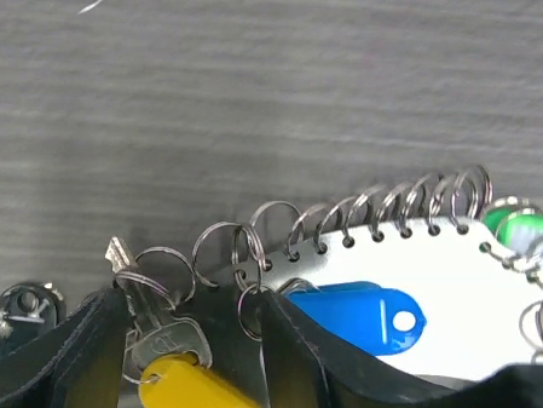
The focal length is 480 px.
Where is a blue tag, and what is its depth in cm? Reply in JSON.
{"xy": [380, 320], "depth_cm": 15.5}
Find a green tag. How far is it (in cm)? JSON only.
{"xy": [525, 231], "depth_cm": 16.4}
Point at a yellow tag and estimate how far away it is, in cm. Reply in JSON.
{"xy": [195, 402], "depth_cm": 15.3}
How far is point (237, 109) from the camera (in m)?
0.162
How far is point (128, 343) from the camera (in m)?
0.161
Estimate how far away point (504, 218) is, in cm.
16.3
